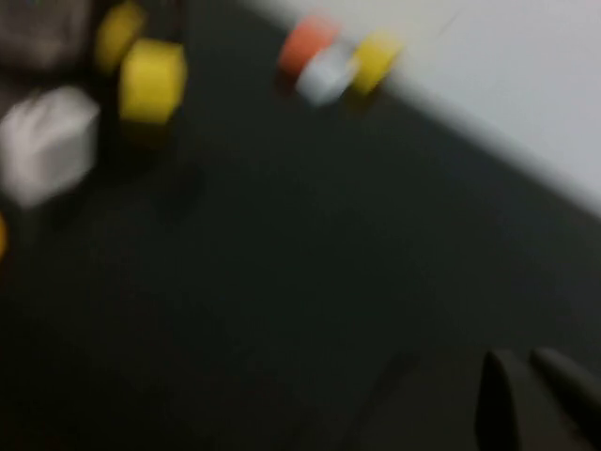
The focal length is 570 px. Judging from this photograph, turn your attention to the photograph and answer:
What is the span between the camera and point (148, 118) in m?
0.476

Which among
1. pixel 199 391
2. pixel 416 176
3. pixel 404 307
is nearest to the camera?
pixel 199 391

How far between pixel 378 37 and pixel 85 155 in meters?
0.347

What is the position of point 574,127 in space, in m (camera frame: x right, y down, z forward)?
(0.284, -0.114, 0.593)

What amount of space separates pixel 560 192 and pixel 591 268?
11.0 cm

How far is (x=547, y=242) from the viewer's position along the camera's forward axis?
0.589 m

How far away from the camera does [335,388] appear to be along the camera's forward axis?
14.89 inches

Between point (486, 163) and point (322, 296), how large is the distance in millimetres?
316

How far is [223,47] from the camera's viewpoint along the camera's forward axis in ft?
1.939

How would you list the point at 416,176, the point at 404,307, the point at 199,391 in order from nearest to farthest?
1. the point at 199,391
2. the point at 404,307
3. the point at 416,176

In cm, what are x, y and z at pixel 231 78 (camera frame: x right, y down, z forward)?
(-6.6, -15.7, 56.4)

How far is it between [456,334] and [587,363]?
0.436 ft

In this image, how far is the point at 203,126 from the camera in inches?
19.71

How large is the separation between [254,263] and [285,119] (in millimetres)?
188

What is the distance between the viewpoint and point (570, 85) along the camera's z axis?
1.856ft

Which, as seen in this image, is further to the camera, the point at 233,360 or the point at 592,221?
the point at 592,221

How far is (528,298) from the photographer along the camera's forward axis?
518 mm

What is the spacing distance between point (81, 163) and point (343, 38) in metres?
0.344

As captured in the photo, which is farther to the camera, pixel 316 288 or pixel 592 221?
pixel 592 221

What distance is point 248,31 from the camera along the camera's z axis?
24.65 inches

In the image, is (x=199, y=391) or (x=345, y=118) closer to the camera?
(x=199, y=391)

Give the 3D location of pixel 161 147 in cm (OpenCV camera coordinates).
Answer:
(-11.2, -7.3, 46.3)

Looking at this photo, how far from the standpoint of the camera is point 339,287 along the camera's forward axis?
17.34 inches
